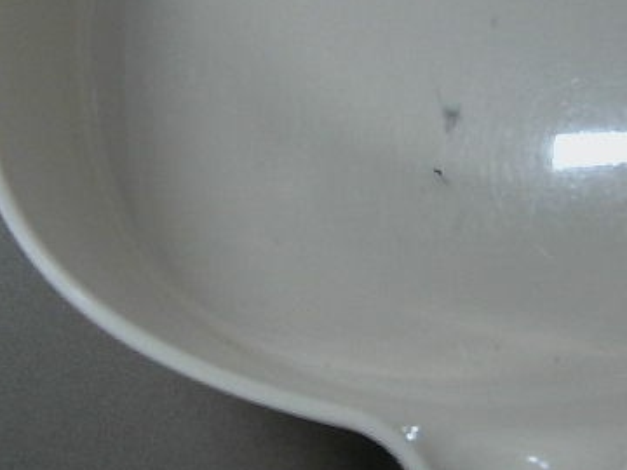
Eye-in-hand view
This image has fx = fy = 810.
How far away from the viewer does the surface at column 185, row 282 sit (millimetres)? about 198 millimetres
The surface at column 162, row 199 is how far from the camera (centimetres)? about 20.4 centimetres
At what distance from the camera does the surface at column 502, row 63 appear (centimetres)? about 21.5 centimetres
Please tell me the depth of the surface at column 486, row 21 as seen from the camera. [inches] about 8.6 inches
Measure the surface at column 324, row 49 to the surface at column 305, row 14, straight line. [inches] about 0.5 inches
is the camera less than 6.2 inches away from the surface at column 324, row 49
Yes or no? no
